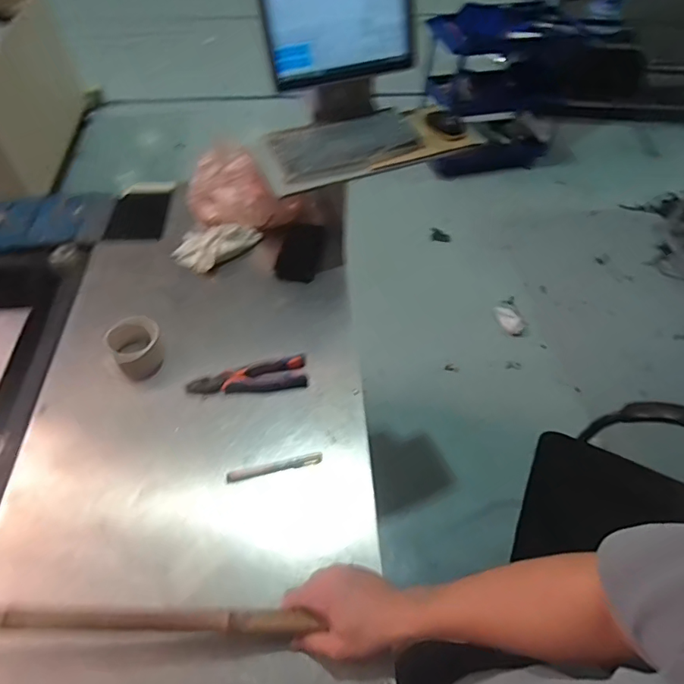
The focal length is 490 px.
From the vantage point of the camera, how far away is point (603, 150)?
95.80 inches

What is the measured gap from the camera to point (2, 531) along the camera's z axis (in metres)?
0.633

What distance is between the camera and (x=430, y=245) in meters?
2.402

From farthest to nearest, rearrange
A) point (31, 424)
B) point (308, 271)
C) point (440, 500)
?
point (440, 500) → point (308, 271) → point (31, 424)

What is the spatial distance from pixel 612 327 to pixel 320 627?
183.6 centimetres

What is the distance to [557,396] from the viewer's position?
1.763m

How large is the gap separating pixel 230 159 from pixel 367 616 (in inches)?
33.88

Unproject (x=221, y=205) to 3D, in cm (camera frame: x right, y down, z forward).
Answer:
(-24.0, -27.0, 97.4)

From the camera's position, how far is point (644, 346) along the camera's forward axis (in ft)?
6.252

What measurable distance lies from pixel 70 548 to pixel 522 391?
1.555m

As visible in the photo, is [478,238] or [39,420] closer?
[39,420]

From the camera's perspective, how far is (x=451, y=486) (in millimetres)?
1562

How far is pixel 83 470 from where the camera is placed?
69.0 centimetres

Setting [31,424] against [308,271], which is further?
[308,271]

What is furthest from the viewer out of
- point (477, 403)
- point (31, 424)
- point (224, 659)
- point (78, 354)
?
point (477, 403)

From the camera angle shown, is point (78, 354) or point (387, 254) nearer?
point (78, 354)

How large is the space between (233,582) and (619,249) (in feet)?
7.009

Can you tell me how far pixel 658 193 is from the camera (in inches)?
92.62

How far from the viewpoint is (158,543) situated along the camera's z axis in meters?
0.645

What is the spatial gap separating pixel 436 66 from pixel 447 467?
1.701 meters

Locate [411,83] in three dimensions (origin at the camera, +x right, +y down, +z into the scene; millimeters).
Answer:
(324, -1208, 2292)

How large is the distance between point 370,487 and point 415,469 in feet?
2.956

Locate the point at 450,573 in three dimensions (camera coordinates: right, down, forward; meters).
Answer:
(0.273, 0.585, 1.240)
